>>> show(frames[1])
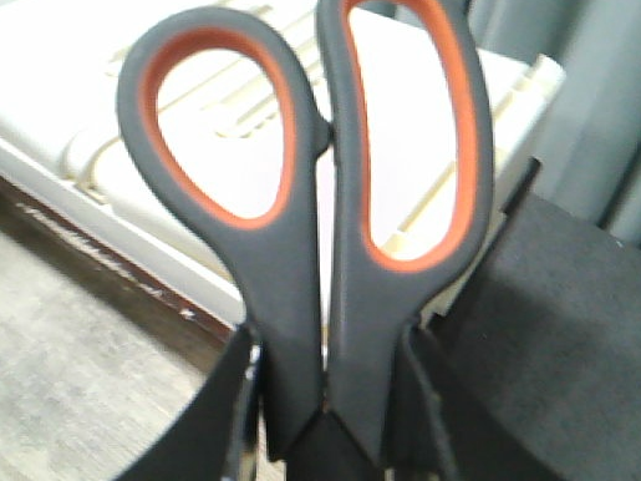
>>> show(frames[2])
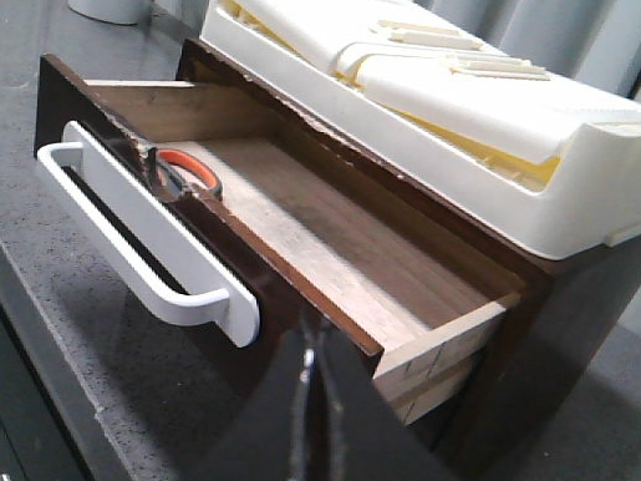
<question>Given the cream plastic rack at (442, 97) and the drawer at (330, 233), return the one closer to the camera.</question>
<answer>the cream plastic rack</answer>
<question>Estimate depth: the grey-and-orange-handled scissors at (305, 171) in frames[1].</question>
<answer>roughly 11.9cm</answer>
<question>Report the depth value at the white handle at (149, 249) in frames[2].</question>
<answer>roughly 32.5cm</answer>
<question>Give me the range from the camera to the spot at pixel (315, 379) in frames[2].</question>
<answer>roughly 9.5cm</answer>
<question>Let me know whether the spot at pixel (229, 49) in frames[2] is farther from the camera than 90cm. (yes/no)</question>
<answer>no</answer>
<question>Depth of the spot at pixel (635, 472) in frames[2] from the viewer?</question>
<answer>roughly 53.0cm</answer>
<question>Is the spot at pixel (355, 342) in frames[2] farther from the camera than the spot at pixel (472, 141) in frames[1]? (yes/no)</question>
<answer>yes</answer>
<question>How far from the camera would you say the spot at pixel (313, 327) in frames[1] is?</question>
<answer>roughly 11.7cm</answer>
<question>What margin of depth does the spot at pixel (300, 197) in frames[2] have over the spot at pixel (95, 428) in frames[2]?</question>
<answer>roughly 9.5cm</answer>
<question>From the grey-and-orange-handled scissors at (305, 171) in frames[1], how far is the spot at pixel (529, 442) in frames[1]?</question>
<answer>roughly 46.5cm</answer>
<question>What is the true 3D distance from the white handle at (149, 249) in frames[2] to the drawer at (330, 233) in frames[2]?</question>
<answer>roughly 15.9cm</answer>
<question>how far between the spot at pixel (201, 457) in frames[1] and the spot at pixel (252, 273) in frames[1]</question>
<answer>roughly 4.4cm</answer>
